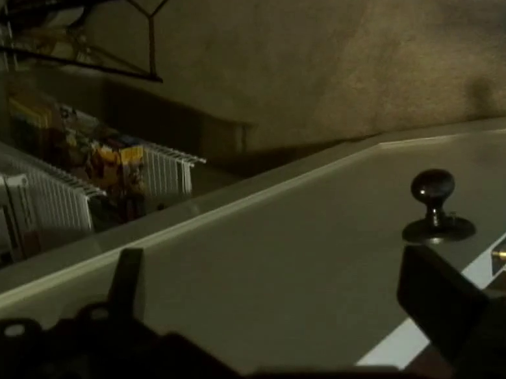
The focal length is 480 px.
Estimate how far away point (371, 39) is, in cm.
145.1
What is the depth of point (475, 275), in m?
0.434
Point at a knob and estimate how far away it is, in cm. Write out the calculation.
Location: (442, 226)
Opposite edges: (438, 169), (438, 242)
Span in the image = 242 - 169 = 73 px
Actual span ≈ 7.5 cm
Depth = focal length · actual span / span in the image = 480 · 7.5 / 73 = 49.3 cm
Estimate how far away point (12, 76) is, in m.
2.447
